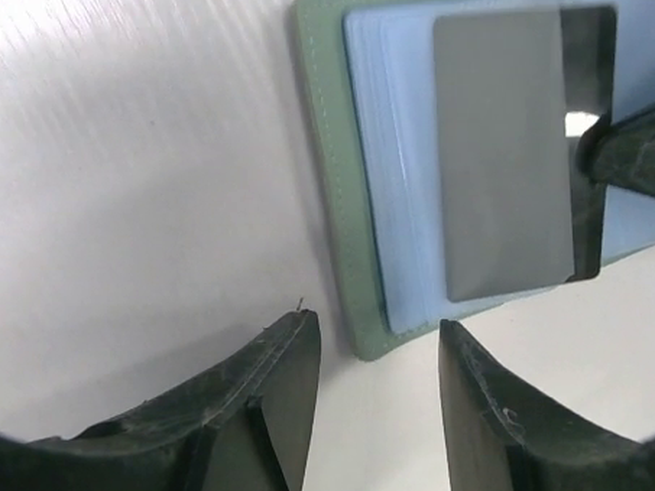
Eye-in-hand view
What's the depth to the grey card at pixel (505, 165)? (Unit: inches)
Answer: 6.6 in
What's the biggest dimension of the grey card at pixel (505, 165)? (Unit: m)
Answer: 0.085 m
